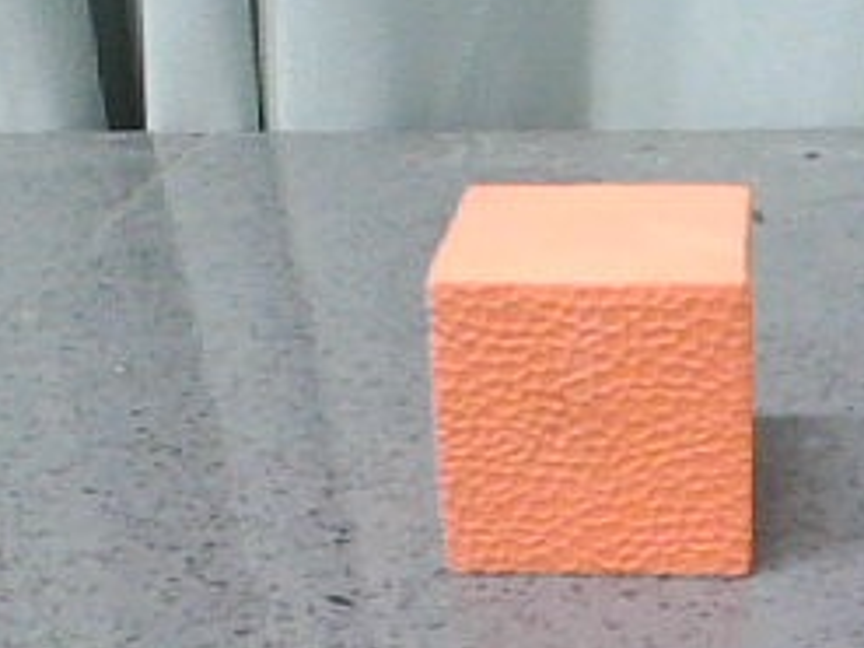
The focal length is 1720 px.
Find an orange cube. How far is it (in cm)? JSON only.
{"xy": [599, 383], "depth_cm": 31.5}
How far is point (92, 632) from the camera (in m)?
0.320
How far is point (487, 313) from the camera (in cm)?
31.0
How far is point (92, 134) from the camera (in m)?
0.648
